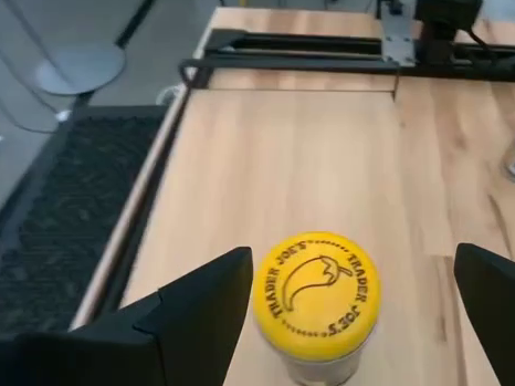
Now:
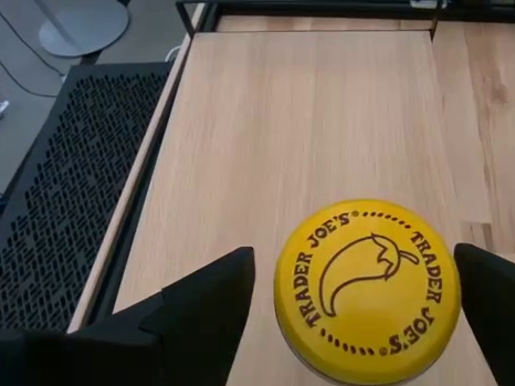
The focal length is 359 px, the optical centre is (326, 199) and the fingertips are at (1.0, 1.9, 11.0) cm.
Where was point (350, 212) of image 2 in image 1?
[307, 241]
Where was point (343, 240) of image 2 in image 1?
[300, 260]
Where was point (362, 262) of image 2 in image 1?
[313, 274]
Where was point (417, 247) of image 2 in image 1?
[351, 264]
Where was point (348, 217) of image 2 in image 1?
[305, 244]
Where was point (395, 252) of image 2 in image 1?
[335, 268]
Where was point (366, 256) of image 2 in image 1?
[316, 270]
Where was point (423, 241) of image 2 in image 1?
[356, 260]
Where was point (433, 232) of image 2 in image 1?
[365, 254]
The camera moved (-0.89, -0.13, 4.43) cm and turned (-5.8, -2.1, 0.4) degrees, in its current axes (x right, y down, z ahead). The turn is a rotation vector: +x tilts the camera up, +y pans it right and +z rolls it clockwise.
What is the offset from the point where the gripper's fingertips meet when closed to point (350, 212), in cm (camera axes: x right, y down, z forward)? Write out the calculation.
In image 1: (307, 241)
Lens distortion: small
Without the rotation = (307, 241) rotated by (5.8, 2.1, -0.4) degrees = (320, 205)
Shift in x = 320 - 350 = -30 px
Pixels from centre = 320 - 326 = -6 px
Depth = (focal length * move right - pixels from centre * move ahead) / shift = (359 * (-0.89) - (-6) * 4.43) / (-30) = (-319.51 - (-26.58)) / (-30) = -292.93 / (-30) = 9.8 cm
Right of the camera = (x - centre x) * depth / focal length = (350 - 326) * 9.8 / 359 = 0.7 cm
Down from the camera = (y - centre y) * depth / focal length = (212 - 199) * 9.8 / 359 = 0.4 cm
From the fingertips = (right, down, depth) - fingertips = (0.7, 0.4, 9.8) - (1.0, 1.9, 11.0) = (-0.3, -1.5, -1.2) cm
If I closed now, would that point be between the fingertips? no
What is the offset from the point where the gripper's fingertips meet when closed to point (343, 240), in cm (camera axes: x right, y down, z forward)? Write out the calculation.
In image 1: (300, 260)
Lens distortion: small
Without the rotation = (300, 260) rotated by (5.8, 2.1, -0.4) degrees = (314, 223)
Shift in x = 314 - 343 = -29 px
Pixels from centre = 314 - 326 = -12 px
Depth = (focal length * move right - pixels from centre * move ahead) / shift = (359 * (-0.89) - (-12) * 4.43) / (-29) = (-319.51 - (-53.16)) / (-29) = -266.35 / (-29) = 9.2 cm
Right of the camera = (x - centre x) * depth / focal length = (343 - 326) * 9.2 / 359 = 0.4 cm
Down from the camera = (y - centre y) * depth / focal length = (240 - 199) * 9.2 / 359 = 1.1 cm
From the fingertips = (right, down, depth) - fingertips = (0.4, 1.1, 9.2) - (1.0, 1.9, 11.0) = (-0.6, -0.8, -1.8) cm
If I closed now, would that point be between the fingertips? maybe
